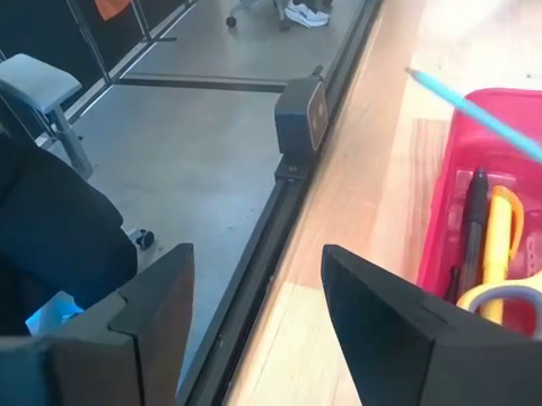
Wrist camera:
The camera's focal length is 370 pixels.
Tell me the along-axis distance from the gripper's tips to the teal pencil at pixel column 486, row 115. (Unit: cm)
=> 15.9
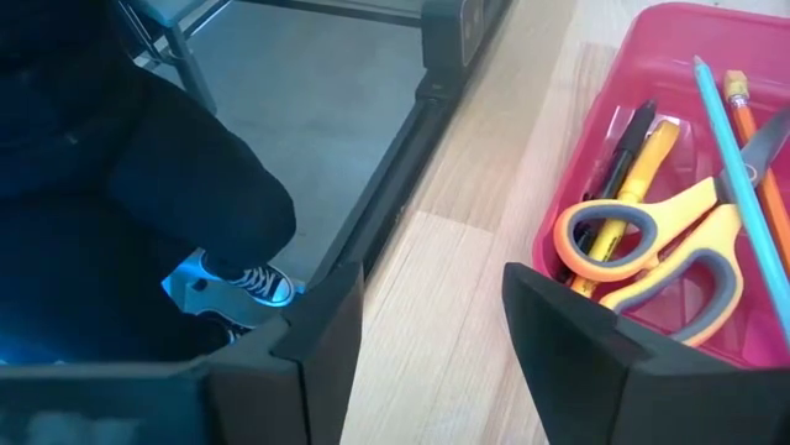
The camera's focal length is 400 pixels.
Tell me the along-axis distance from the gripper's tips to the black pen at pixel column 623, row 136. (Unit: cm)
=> 13.2
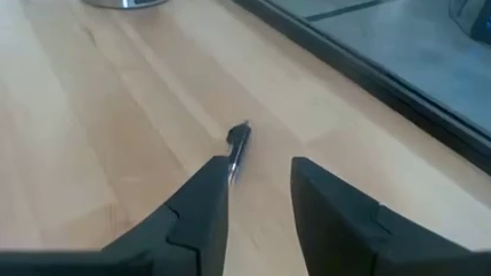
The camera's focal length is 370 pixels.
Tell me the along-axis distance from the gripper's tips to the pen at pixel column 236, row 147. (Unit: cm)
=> 15.4
